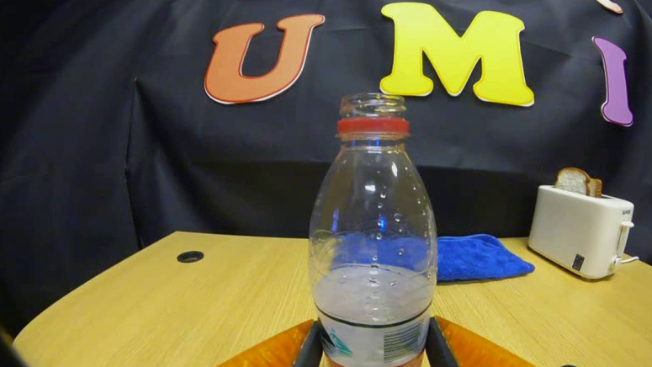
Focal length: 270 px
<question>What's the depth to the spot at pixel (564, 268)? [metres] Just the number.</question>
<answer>0.298</answer>
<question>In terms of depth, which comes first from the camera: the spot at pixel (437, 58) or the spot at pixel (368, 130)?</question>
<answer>spot at pixel (368, 130)</answer>
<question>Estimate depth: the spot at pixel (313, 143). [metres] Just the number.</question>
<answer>0.516</answer>
